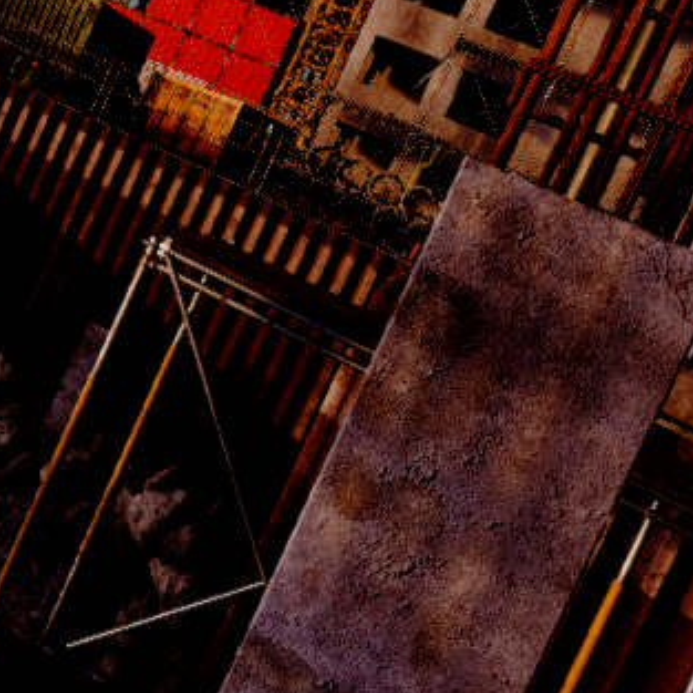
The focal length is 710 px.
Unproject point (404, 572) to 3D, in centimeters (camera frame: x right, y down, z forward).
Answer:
(12, 50, 179)

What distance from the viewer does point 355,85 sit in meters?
28.9

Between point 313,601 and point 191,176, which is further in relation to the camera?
point 191,176

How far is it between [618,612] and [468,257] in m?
5.47

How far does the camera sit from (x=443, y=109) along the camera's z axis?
2856cm

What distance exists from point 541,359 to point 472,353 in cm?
15

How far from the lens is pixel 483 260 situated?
1.66 m

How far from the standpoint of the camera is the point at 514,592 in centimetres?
176

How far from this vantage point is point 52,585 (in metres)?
9.83

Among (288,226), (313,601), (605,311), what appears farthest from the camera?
(288,226)

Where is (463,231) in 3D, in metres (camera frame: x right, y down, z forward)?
(0.27, -0.28, 1.66)

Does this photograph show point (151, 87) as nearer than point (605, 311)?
No

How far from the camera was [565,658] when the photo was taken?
6.52m

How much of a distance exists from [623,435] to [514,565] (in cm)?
38

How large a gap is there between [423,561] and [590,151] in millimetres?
5593

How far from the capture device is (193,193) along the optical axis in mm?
14429

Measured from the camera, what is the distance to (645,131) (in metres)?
27.8

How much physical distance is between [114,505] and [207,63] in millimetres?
46486

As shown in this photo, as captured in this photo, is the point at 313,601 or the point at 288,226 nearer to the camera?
the point at 313,601

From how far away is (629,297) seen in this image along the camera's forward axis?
1631mm

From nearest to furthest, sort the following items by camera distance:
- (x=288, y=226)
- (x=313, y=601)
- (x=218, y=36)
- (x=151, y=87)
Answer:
(x=313, y=601) → (x=288, y=226) → (x=151, y=87) → (x=218, y=36)

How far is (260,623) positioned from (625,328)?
110 centimetres

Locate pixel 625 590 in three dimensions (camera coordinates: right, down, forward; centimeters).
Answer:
(216, 182, 630)
